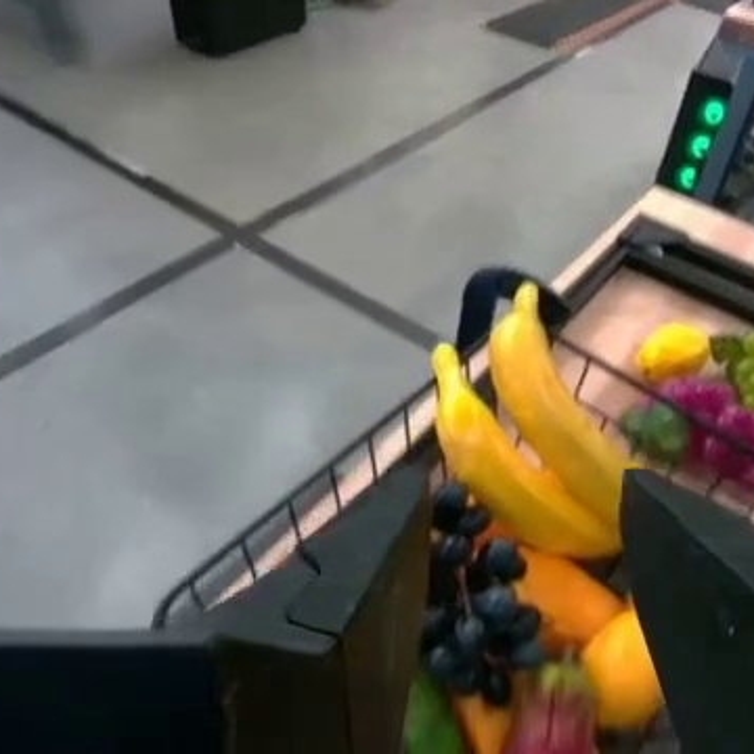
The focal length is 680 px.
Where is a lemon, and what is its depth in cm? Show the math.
Pixel: (673, 352)
Opposite edges: (635, 359), (708, 342)
Size in pixels = √((708 − 635)² + (359 − 342)²) = 75 px
Actual size ≈ 6.3 cm
Depth = focal length × actual size ÷ size in pixels = 680 × 6.3 ÷ 75 = 57.1 cm
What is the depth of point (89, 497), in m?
1.395
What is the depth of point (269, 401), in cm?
162.5
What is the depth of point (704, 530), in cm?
8.2
